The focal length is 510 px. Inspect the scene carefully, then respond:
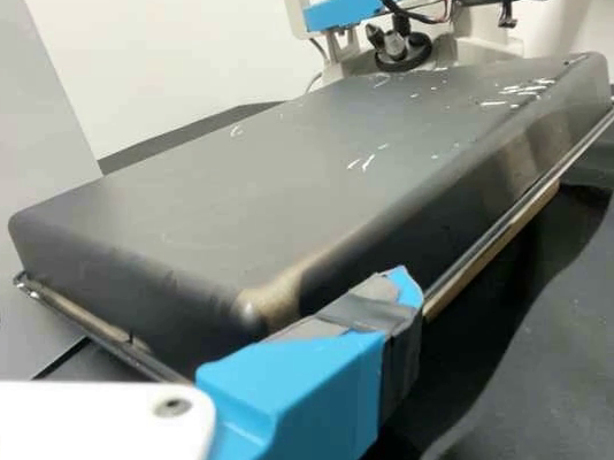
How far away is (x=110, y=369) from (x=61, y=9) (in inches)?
30.58

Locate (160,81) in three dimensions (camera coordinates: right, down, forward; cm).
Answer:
(-29.0, -29.6, 103.8)

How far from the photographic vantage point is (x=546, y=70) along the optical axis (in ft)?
1.127

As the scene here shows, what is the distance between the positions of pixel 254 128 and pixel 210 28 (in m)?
0.777

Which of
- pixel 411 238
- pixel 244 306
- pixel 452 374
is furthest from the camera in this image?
pixel 452 374

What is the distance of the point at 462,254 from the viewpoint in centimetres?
23.7

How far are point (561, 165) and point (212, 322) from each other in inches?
9.15

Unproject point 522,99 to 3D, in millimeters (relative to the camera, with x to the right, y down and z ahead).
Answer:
(126, -76, 296)

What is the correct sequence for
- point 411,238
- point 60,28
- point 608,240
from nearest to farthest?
point 411,238 < point 608,240 < point 60,28

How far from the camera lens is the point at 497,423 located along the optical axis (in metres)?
0.235

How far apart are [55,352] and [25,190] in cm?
11.8

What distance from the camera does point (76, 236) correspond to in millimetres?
268

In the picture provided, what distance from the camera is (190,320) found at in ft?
0.632

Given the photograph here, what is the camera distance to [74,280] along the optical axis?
0.279 metres

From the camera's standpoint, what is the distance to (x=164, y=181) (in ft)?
1.047

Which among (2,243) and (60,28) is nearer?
(2,243)

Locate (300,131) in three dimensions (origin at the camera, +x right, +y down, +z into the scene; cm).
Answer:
(-0.4, -6.8, 35.2)

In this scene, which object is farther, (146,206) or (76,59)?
(76,59)

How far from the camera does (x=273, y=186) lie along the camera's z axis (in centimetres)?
26.1

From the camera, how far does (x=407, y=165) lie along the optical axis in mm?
244

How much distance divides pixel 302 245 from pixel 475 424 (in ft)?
0.410

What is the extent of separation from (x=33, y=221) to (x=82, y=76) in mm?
730

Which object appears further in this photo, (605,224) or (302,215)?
(605,224)
